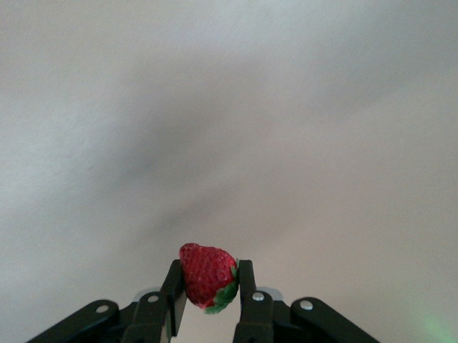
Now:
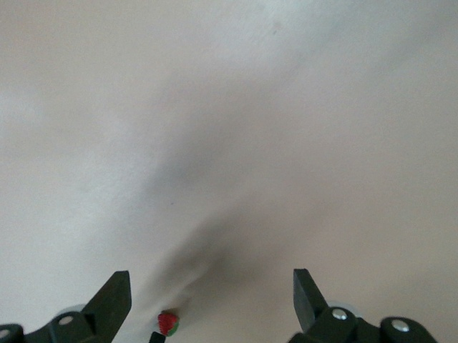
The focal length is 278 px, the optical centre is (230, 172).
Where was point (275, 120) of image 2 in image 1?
[227, 83]
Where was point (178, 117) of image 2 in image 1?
[107, 57]
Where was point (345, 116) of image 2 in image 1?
[306, 94]
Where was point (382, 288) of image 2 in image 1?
[315, 289]
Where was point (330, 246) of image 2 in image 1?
[268, 240]
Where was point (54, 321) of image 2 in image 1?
on the gripper
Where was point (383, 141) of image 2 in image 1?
[342, 131]
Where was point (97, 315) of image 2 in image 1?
on the gripper
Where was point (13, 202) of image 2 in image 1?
out of view
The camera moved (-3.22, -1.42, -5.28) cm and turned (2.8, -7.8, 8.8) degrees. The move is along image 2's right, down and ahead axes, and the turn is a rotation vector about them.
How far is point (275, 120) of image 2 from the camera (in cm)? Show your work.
In image 1: (227, 83)
Lens distortion: small
With the camera's turn undone = (227, 83) rotated by (-2.8, 7.8, -8.8) degrees = (252, 96)
Disparity in y = 96 - 120 = -24 px
Pixels from centre = 96 - 172 = -76 px
Depth = (focal length * move down - pixels from centre * move ahead) / disparity = (278 * (-1.42) - (-76) * (-5.28)) / (-24) = (-394.76 - 401.28) / (-24) = -796.04 / (-24) = 33.2 cm
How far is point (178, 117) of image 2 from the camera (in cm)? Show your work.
In image 1: (107, 57)
Lens distortion: small
With the camera's turn undone = (107, 57) rotated by (-2.8, 7.8, -8.8) degrees = (138, 94)
Disparity in x = 138 - 178 = -40 px
Pixels from centre = 138 - 230 = -92 px
Depth = (focal length * move right - pixels from centre * move ahead) / disparity = (278 * (-3.22) - (-92) * (-5.28)) / (-40) = (-895.16 - 485.76) / (-40) = -1380.92 / (-40) = 34.5 cm
